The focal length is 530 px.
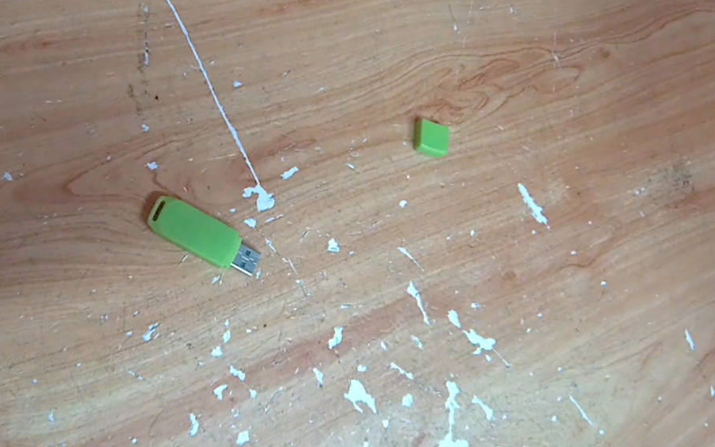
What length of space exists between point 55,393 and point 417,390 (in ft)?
0.579

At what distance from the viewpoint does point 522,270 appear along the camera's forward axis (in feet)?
1.101

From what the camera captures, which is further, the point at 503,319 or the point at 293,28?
the point at 503,319

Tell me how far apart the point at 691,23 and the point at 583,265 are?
0.232 metres

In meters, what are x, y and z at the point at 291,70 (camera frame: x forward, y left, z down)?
(0.292, 0.038, -0.079)

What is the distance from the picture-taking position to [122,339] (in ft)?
0.741

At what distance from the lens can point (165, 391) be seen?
230 millimetres

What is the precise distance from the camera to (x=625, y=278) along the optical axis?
0.371 m

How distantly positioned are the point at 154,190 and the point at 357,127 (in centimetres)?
11.8

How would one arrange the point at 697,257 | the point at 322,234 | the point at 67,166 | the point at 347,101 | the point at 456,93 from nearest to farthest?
the point at 67,166, the point at 322,234, the point at 347,101, the point at 456,93, the point at 697,257

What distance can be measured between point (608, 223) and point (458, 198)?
11.5 centimetres

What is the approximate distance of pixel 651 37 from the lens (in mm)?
435

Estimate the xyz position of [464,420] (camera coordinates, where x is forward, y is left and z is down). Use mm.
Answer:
(297, -55, 98)

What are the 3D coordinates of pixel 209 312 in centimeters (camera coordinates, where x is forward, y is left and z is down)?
(24.6, 7.1, 4.0)

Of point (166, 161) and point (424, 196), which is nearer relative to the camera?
point (166, 161)

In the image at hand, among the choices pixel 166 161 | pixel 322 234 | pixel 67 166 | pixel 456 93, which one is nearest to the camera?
pixel 67 166

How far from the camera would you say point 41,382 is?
0.208 m

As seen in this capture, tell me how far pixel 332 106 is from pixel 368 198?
0.052 meters

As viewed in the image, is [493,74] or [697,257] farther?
[697,257]

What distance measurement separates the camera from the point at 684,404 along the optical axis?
371 millimetres

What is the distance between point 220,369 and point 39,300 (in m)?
0.086

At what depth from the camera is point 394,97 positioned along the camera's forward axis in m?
0.319

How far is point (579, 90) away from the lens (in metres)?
0.389
